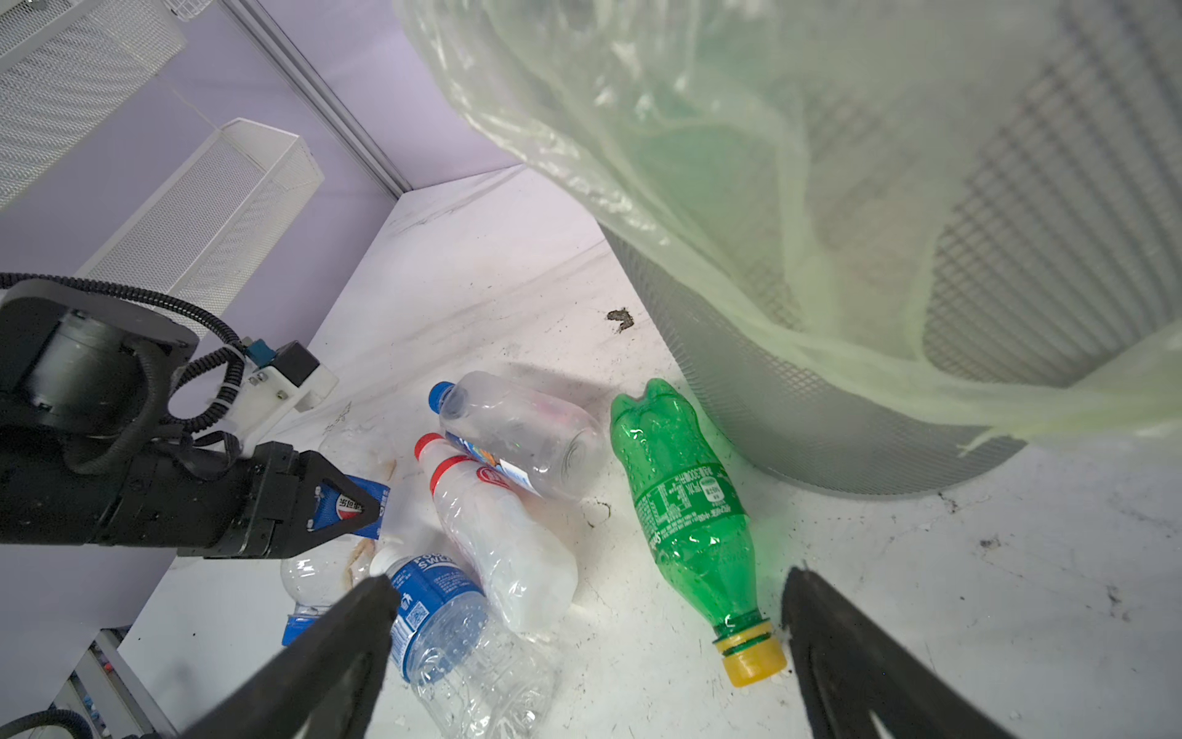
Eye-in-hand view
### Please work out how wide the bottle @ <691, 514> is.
about 2.2 inches

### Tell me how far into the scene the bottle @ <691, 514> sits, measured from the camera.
about 8.9 inches

